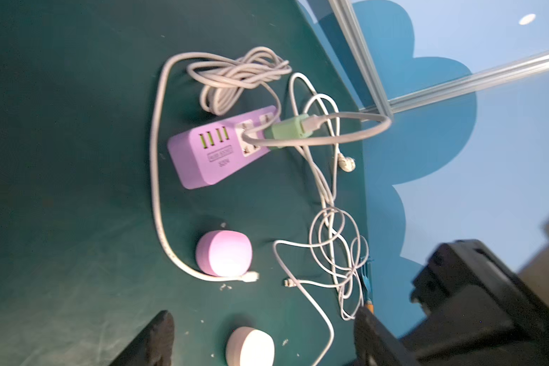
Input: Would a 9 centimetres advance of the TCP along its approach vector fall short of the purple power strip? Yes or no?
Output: yes
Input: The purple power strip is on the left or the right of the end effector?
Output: left
